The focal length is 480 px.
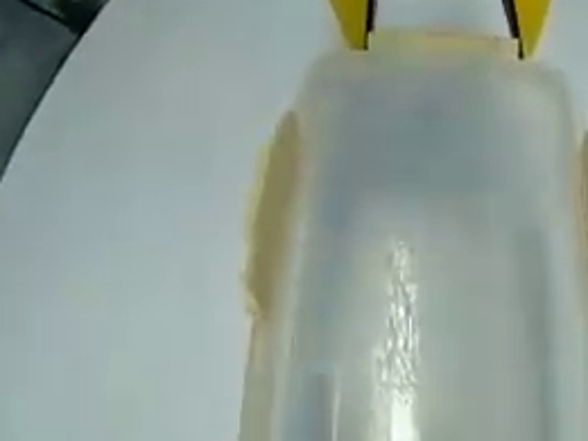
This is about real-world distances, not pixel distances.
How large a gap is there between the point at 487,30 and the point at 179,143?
245 mm

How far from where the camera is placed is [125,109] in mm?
342

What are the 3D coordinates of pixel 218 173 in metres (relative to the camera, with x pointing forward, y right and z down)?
(0.289, -0.047, -0.029)

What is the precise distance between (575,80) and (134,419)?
14.20 inches

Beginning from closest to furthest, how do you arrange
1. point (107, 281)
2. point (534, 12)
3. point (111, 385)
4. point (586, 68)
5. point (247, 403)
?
1. point (534, 12)
2. point (247, 403)
3. point (111, 385)
4. point (107, 281)
5. point (586, 68)

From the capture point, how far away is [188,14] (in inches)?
15.90

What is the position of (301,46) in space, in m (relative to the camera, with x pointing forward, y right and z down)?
(0.348, 0.000, -0.132)

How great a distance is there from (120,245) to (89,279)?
0.091 feet

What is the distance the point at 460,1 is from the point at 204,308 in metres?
0.321

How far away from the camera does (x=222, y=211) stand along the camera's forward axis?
27.3 cm

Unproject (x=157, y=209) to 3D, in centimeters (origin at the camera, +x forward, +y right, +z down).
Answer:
(28.3, -8.4, -0.9)

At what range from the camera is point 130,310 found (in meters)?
0.249

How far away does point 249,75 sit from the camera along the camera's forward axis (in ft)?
1.105

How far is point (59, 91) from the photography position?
1.242ft

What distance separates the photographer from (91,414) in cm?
22.1

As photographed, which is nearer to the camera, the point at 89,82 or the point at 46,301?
the point at 46,301

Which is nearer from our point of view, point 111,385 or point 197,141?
point 111,385

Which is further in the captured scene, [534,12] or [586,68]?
[586,68]

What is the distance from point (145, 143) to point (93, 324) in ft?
0.416

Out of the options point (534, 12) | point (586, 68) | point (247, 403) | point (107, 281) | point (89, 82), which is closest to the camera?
point (534, 12)

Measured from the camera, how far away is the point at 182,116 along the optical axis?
324mm

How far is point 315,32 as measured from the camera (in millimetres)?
356

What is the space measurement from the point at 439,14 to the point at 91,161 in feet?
0.940
